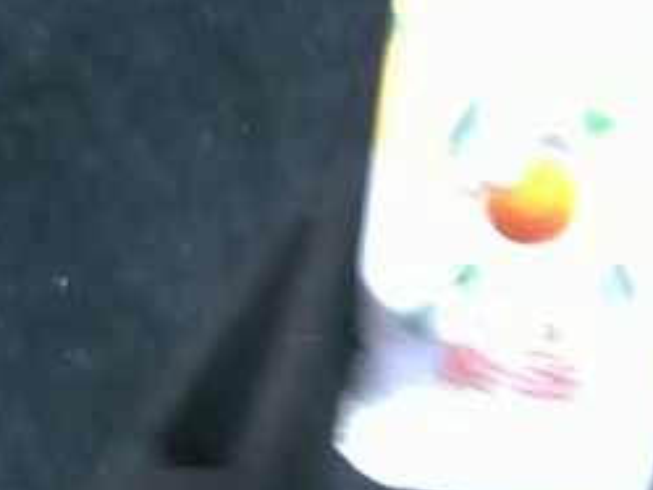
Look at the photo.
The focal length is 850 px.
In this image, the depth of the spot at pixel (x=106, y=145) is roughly 142 millimetres.
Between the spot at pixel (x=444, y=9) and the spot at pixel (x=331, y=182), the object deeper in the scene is the spot at pixel (x=331, y=182).
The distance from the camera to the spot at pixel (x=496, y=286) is 102 millimetres.
